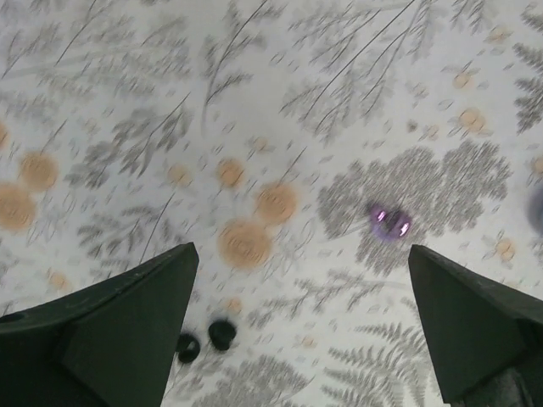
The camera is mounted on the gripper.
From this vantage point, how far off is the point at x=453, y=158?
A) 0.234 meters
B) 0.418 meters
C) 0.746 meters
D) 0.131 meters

A

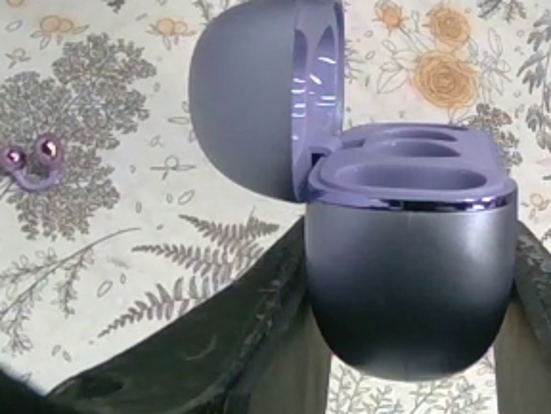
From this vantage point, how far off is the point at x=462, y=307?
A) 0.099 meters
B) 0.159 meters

A

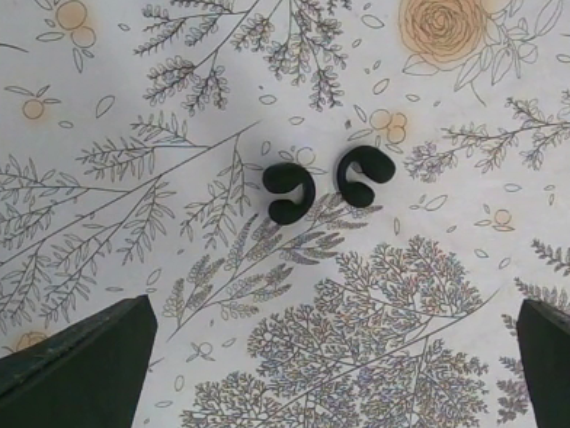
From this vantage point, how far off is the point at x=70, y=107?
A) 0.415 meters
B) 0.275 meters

B

